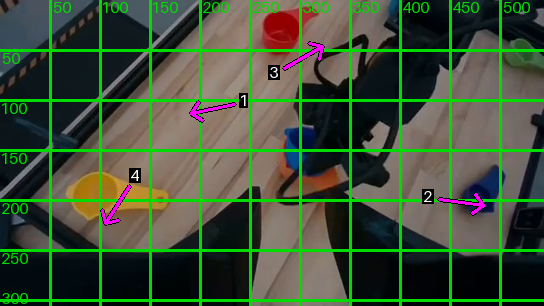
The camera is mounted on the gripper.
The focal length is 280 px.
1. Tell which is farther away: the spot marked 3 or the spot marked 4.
the spot marked 3
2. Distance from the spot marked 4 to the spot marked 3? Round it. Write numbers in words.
fifty-three centimetres
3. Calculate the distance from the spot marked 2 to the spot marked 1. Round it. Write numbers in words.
fifty-six centimetres
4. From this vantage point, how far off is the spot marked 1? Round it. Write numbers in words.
fifty centimetres
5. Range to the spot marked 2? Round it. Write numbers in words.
fifty centimetres
